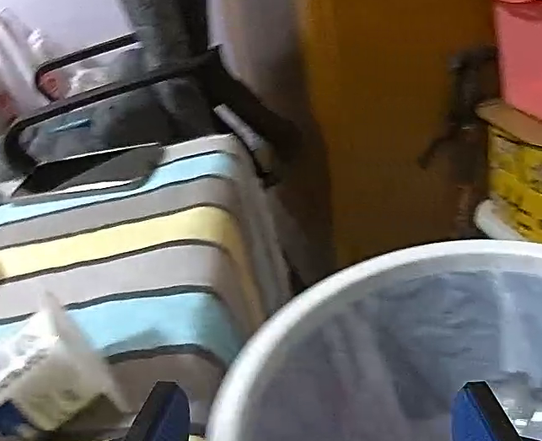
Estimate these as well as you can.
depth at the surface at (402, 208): 79.0 cm
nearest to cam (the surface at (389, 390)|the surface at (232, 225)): the surface at (389, 390)
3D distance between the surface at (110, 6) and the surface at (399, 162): 89.9 cm
